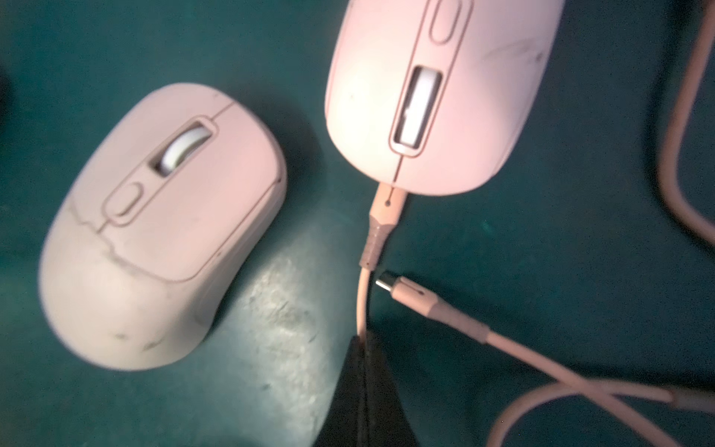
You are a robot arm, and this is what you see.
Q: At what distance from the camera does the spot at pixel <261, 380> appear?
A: around 10.6 cm
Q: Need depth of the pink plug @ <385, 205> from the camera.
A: around 9.0 cm
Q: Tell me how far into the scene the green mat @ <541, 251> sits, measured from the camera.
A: around 9.1 cm
